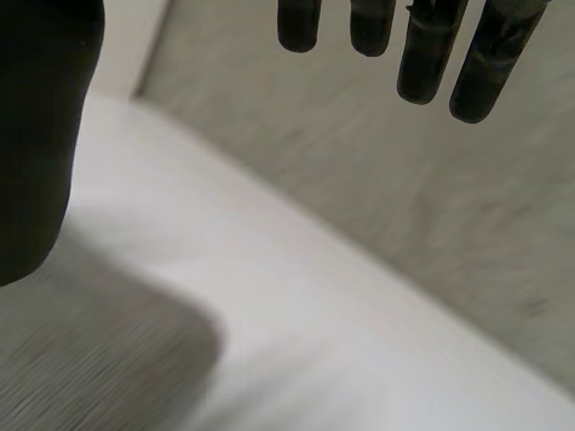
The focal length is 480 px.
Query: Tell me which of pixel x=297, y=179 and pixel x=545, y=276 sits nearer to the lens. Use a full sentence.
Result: In the depth comparison of pixel x=297, y=179 and pixel x=545, y=276, the closer one is pixel x=545, y=276.
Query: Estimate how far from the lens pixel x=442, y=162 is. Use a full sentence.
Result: Measured from the camera, pixel x=442, y=162 is 25.7 inches away.
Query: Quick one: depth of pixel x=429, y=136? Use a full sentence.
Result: Pixel x=429, y=136 has a depth from the camera of 25.9 inches.
